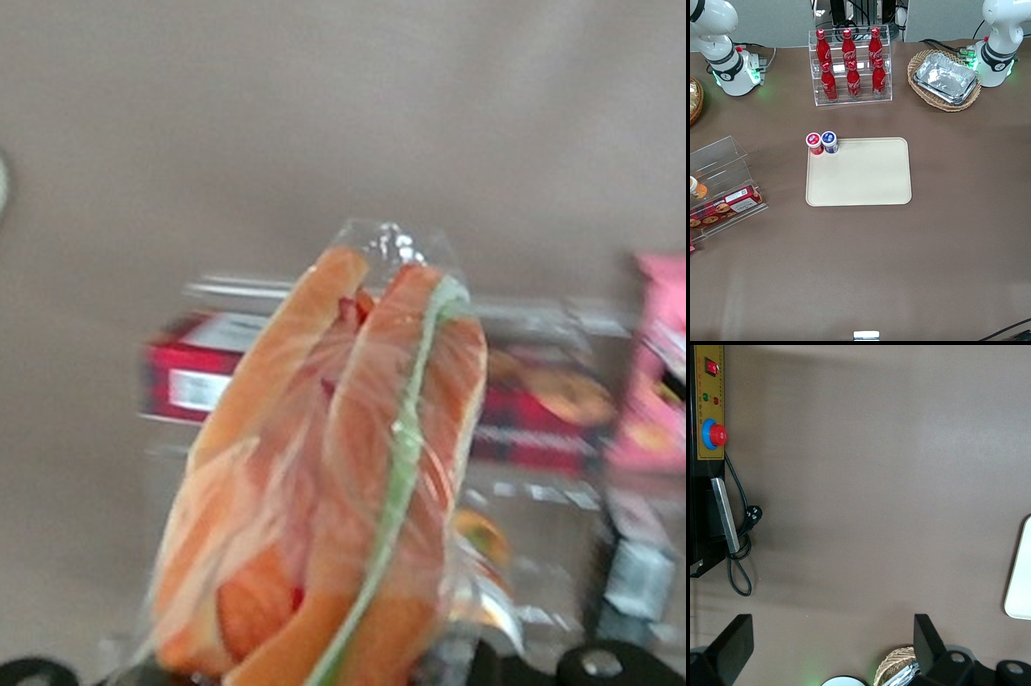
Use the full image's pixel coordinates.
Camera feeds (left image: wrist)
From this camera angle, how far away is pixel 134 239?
54.7 cm

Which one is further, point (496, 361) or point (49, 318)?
point (49, 318)

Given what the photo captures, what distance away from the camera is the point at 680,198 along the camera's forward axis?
1.598 ft

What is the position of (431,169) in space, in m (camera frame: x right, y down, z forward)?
(0.054, -0.106, 0.507)

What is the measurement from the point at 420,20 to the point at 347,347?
1.263 ft

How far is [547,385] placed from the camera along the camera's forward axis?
431 mm

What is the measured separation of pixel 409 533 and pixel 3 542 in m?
0.56

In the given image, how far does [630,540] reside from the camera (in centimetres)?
39.1

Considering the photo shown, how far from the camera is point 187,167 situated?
53.1cm

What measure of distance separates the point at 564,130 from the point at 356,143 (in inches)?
4.92

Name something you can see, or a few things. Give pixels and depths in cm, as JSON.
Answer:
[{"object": "sandwich", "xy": [320, 512], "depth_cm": 12.7}]

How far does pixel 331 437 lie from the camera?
137 mm

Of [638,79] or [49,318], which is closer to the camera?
[638,79]

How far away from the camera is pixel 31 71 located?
0.53 meters

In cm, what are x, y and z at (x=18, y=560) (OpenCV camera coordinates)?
(-22.9, 15.3, 61.6)

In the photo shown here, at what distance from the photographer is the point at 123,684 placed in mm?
107

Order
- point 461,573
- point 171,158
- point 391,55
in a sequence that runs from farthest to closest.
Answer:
point 171,158, point 391,55, point 461,573
